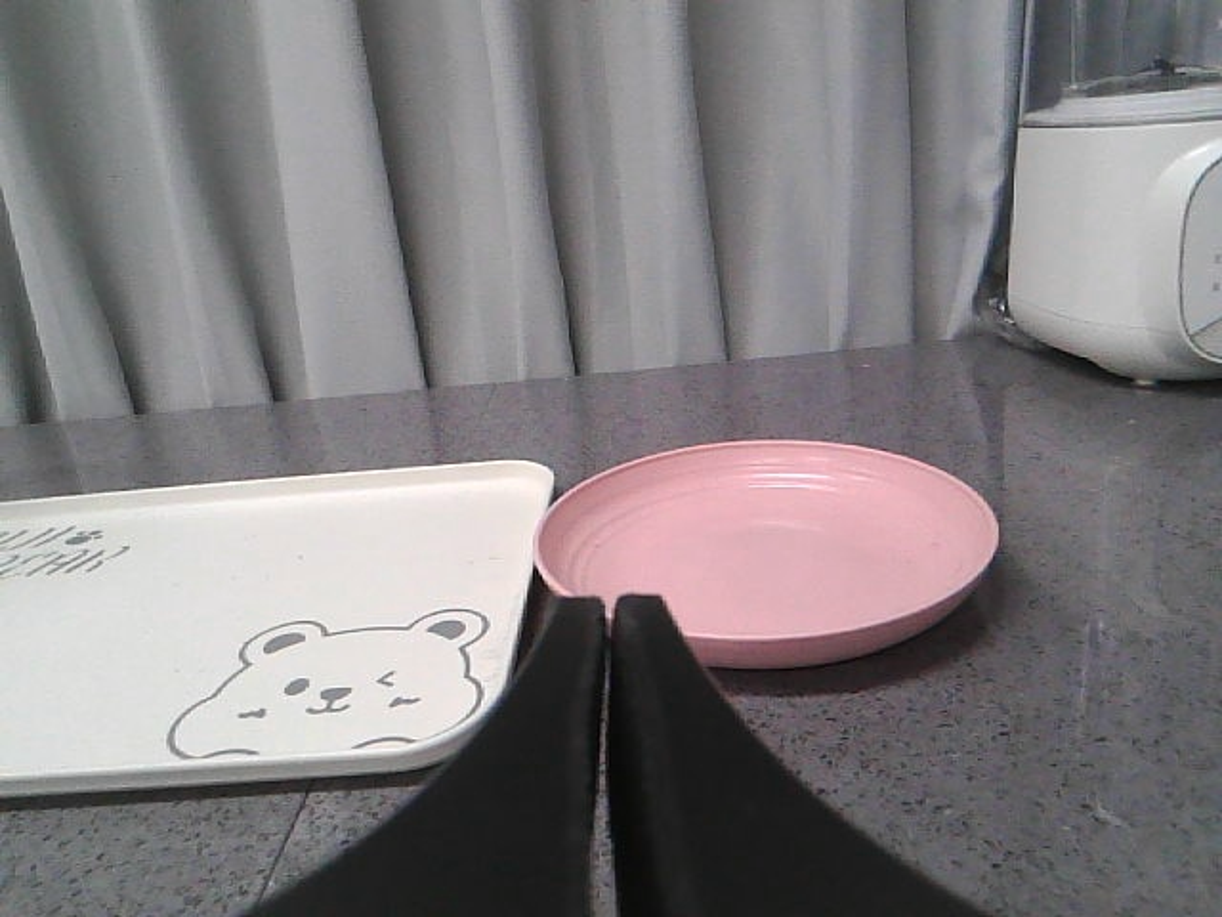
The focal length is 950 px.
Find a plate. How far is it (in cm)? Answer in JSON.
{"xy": [774, 545], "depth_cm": 44.3}
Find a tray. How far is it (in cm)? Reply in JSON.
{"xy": [251, 612], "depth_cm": 43.6}
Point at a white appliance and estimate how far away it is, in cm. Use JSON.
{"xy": [1127, 213], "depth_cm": 58.0}
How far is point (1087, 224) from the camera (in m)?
0.610
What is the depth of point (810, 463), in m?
0.495
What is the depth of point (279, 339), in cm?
80.8
